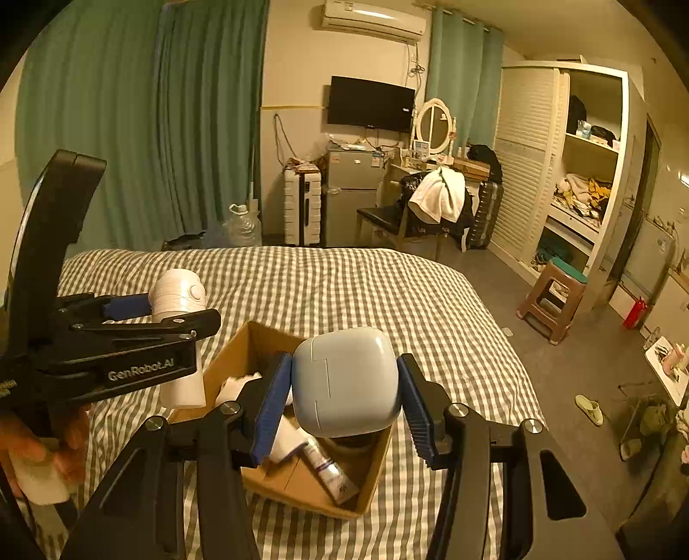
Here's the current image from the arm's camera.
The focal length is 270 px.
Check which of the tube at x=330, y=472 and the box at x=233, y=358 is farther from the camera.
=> It's the box.
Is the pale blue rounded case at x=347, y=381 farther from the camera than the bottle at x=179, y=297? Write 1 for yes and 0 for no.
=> 0
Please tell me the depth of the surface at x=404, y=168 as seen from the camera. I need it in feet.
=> Maybe 6.6 feet.
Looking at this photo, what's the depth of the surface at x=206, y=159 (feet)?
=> It's 6.2 feet away.
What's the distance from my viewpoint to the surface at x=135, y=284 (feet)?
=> Close to 1.6 feet.
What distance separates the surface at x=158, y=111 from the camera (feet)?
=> Its depth is about 4.7 feet.
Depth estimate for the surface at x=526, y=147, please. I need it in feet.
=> It's roughly 5.8 feet from the lens.
